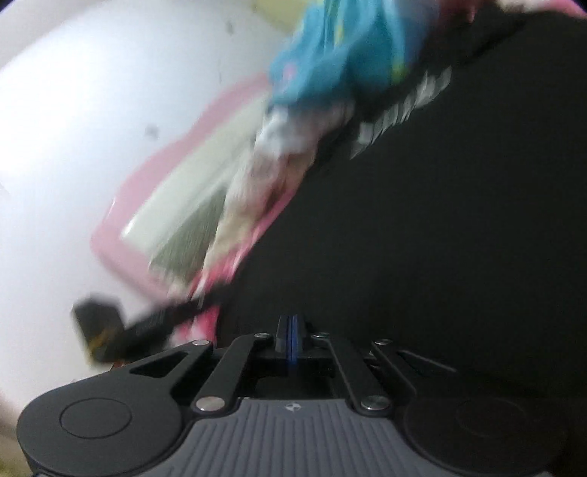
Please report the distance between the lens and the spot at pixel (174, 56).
140.9 centimetres
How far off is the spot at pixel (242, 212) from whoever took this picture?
58.9 centimetres
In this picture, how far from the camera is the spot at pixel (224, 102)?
142.0 centimetres
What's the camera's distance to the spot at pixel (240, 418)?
5.1 centimetres
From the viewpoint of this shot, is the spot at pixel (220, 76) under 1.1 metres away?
no
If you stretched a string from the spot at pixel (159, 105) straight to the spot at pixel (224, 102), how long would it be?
36.7 centimetres
